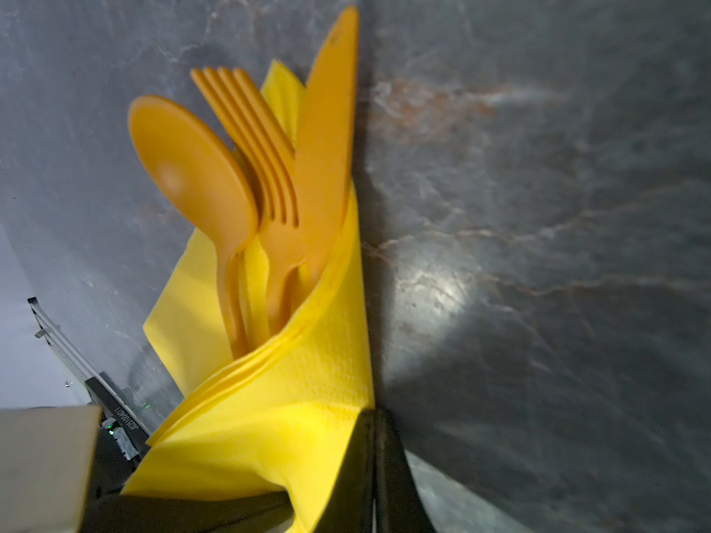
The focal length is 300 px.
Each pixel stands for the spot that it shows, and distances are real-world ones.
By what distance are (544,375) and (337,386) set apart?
56 millimetres

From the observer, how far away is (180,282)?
5.81 inches

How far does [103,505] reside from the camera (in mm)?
127

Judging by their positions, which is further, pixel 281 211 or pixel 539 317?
pixel 281 211

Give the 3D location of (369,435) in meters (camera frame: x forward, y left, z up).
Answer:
(0.081, -0.004, -0.042)

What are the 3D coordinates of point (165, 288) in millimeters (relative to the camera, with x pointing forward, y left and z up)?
(160, 97, -10)

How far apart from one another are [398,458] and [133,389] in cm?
32.4

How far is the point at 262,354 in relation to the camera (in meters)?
0.10

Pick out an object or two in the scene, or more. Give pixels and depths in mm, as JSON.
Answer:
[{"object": "spoon", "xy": [191, 170], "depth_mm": 87}, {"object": "napkin", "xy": [265, 415], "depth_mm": 112}]

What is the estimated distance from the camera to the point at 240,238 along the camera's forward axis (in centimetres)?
9.3

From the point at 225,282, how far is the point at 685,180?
4.53 inches

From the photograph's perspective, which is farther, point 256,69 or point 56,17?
point 56,17

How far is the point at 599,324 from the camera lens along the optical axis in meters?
0.05

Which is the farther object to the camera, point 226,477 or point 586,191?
point 226,477

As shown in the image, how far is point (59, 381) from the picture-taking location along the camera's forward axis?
581 millimetres

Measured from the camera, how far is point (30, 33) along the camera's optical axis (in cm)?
15.5

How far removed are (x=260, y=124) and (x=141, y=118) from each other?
3.6 centimetres

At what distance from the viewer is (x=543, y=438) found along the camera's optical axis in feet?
0.22
